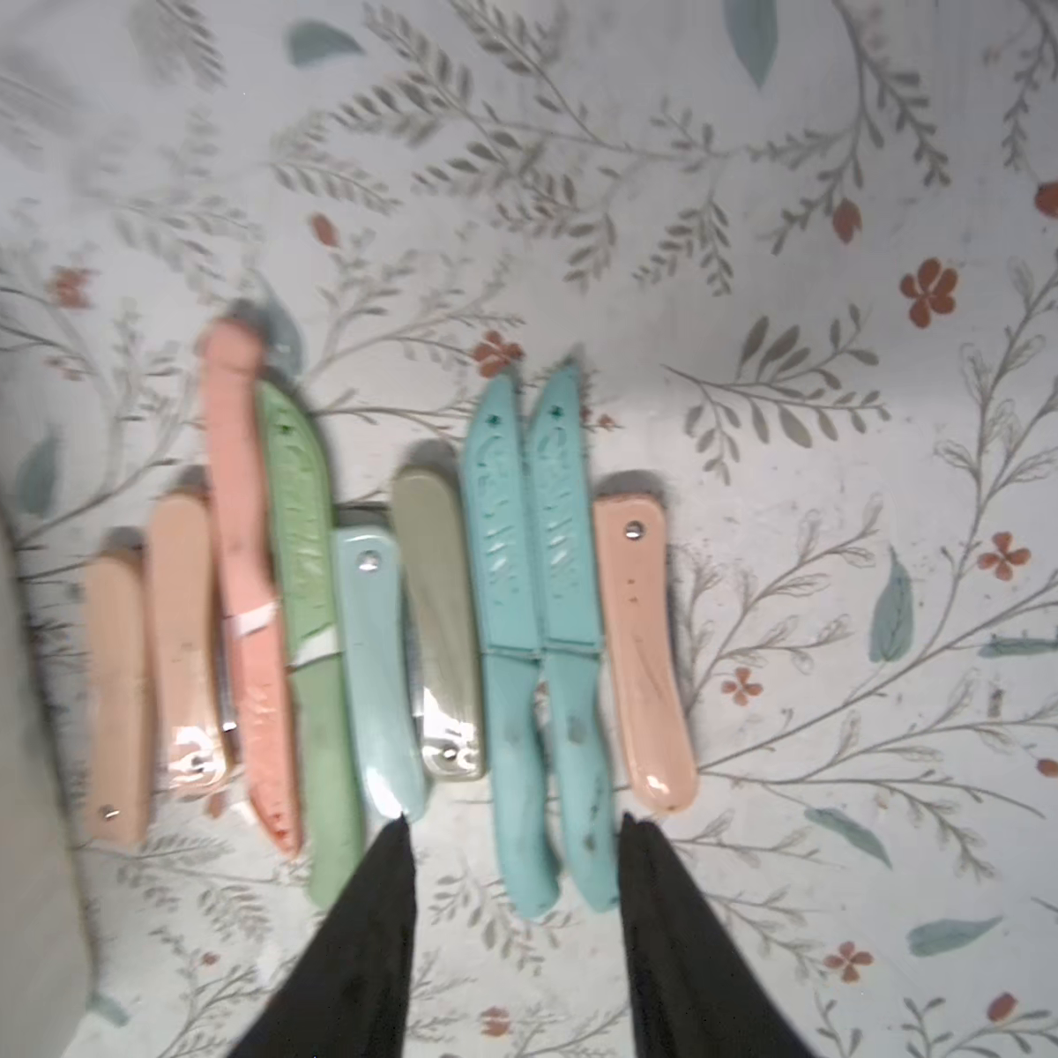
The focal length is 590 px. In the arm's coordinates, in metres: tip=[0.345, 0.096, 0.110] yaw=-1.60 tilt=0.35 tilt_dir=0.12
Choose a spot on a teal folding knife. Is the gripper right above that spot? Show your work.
Teal folding knife: at (530, 516)
Going straight down, the gripper lands at: (545, 650)
Error right in the picture ~ -0.005 m
Error up in the picture ~ 0.040 m
Picture right, in the arm's axes = (cos(yaw), sin(yaw)) = (cos(-1.60), sin(-1.60)) = (-0.029, -1.000)
Picture up, in the arm's axes = (-sin(yaw), cos(yaw)) = (1.000, -0.029)
Move = error right * picture right + error up * picture up = -0.005 * (-0.029, -1.000) + 0.040 * (1.000, -0.029) = (0.040, 0.004) m
Target = tip + move = (0.345, 0.096) + (0.040, 0.004) = (0.385, 0.100) m
Length of the move = sqrt(0.040**2 + 0.004**2) = 0.040 m
Lined up (within 0.02 m)? 0.040 >= 0.02, so no
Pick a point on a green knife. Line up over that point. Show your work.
Green knife: at (301, 519)
Going straight down, the gripper lands at: (545, 650)
Error right in the picture ~ -0.078 m
Error up in the picture ~ 0.038 m
Picture right, in the arm's axes = (cos(yaw), sin(yaw)) = (cos(-1.60), sin(-1.60)) = (-0.029, -1.000)
Picture up, in the arm's axes = (-sin(yaw), cos(yaw)) = (1.000, -0.029)
Move = error right * picture right + error up * picture up = -0.078 * (-0.029, -1.000) + 0.038 * (1.000, -0.029) = (0.040, 0.077) m
Target = tip + move = (0.345, 0.096) + (0.040, 0.077) = (0.385, 0.173) m
Length of the move = sqrt(0.040**2 + 0.077**2) = 0.087 m
Already lined up (within 0.02 m)? 0.087 >= 0.02, so no
